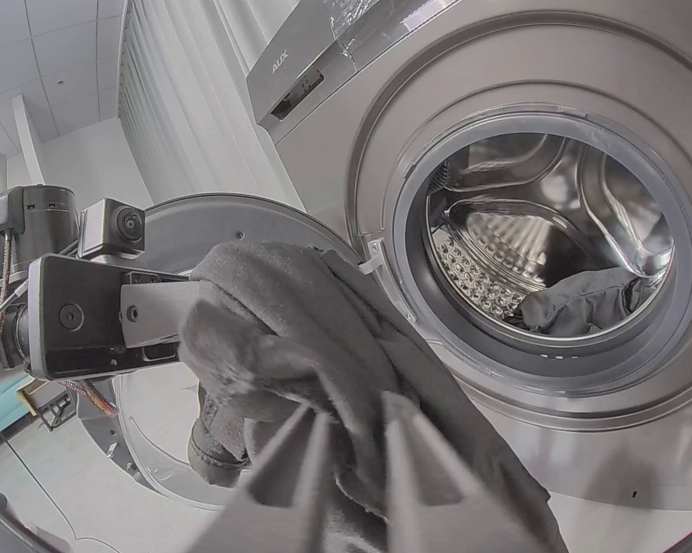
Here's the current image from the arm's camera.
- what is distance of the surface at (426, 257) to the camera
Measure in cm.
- 40.1 cm.
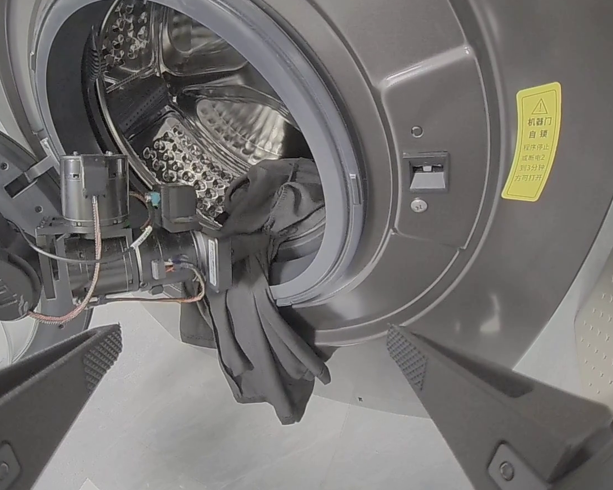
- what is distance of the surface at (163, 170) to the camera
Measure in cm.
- 47.0 cm.
